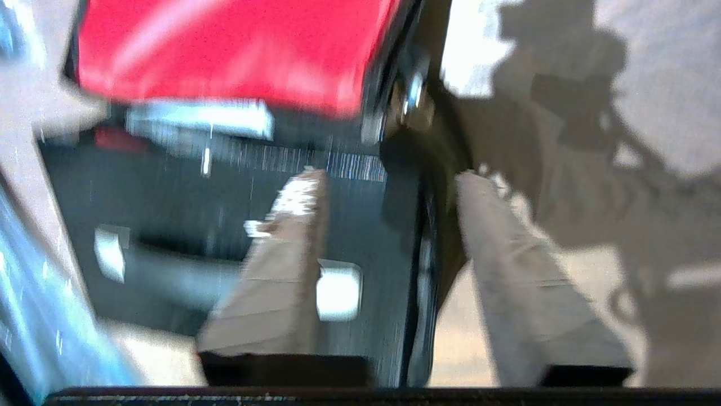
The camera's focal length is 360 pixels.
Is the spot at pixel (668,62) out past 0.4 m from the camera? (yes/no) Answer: no
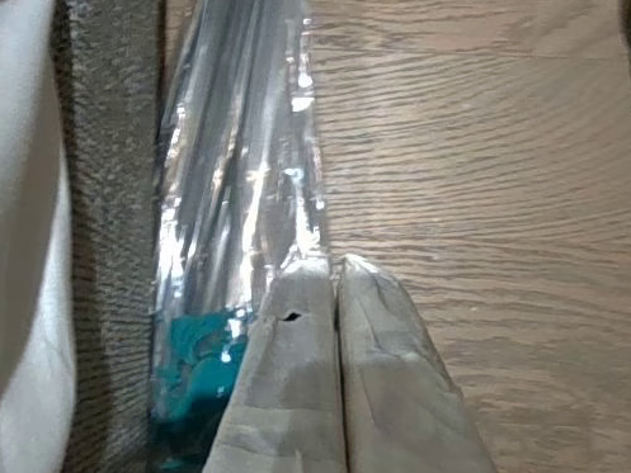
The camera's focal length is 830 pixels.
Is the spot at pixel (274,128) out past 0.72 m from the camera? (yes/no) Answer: no
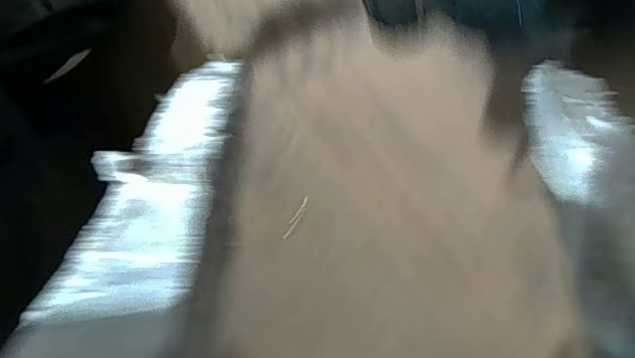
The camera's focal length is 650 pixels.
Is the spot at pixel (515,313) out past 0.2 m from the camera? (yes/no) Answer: yes
